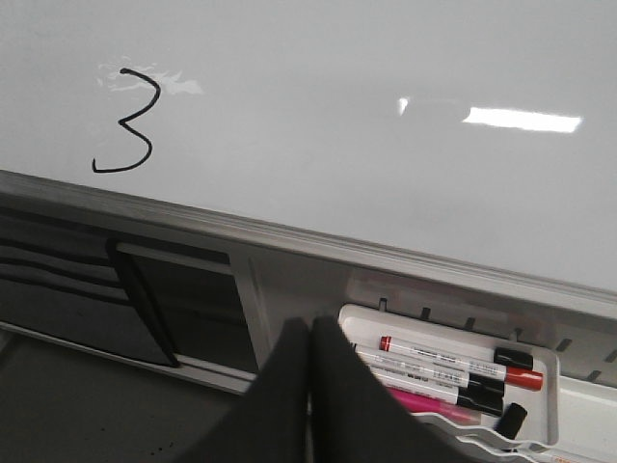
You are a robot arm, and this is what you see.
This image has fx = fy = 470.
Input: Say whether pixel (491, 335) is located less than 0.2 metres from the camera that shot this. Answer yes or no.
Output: no
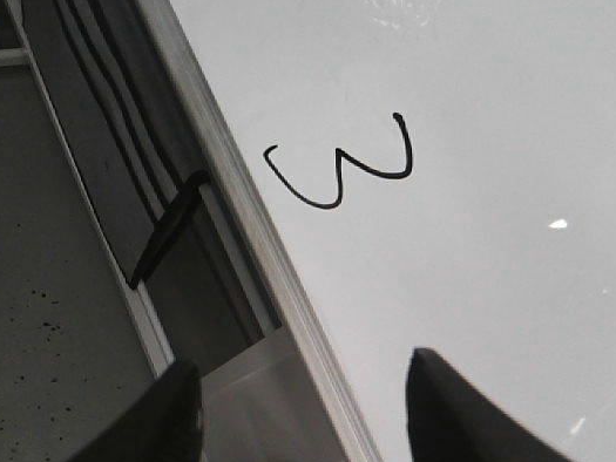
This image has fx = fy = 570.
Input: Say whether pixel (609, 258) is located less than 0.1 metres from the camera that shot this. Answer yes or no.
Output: no
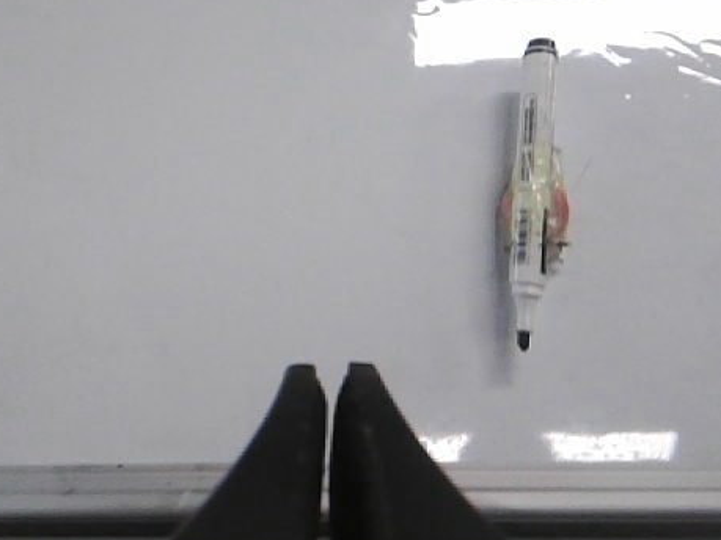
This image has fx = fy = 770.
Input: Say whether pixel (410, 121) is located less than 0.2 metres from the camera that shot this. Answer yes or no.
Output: no
